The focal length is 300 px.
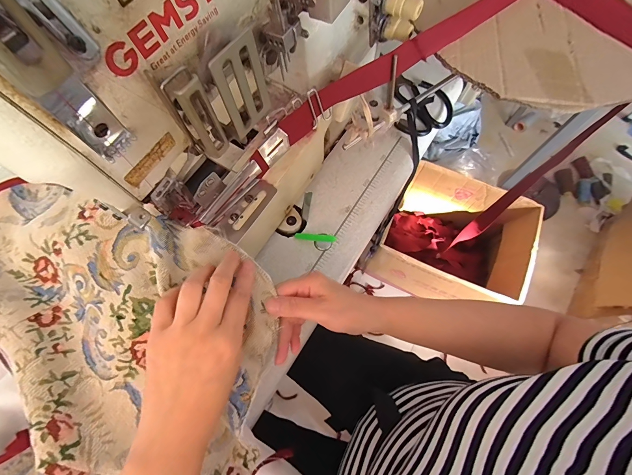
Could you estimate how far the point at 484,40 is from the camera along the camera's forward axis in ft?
1.149

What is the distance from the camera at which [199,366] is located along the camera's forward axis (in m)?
0.221

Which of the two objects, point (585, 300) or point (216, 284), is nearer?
point (216, 284)

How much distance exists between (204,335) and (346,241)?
0.231 meters

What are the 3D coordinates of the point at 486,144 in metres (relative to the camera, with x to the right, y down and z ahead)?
(0.768, -0.418, 1.352)

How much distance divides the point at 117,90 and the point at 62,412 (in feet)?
0.981

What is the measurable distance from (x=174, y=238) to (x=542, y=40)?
467mm

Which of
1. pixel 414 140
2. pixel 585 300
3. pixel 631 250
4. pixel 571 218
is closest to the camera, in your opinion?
pixel 414 140

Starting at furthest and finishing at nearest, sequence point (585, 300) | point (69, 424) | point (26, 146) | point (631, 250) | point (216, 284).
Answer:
point (585, 300) > point (631, 250) > point (69, 424) > point (216, 284) > point (26, 146)

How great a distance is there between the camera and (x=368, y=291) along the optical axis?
43.12 inches

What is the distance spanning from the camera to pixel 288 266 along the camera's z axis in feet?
1.319

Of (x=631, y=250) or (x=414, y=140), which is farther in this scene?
(x=631, y=250)

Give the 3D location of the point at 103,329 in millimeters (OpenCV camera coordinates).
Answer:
(-208, 90, 293)

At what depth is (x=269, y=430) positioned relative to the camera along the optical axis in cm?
52.0

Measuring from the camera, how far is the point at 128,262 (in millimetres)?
298

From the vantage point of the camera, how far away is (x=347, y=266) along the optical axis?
1.338 ft

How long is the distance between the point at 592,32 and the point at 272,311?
47.6 cm

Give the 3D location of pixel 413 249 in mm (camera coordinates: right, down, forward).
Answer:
(319, 39, 981)

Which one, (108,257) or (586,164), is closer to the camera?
(108,257)

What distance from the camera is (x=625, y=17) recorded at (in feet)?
1.119

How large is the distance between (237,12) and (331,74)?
6.97 inches

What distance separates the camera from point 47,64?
107 mm

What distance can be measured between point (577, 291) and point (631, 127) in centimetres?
73.4
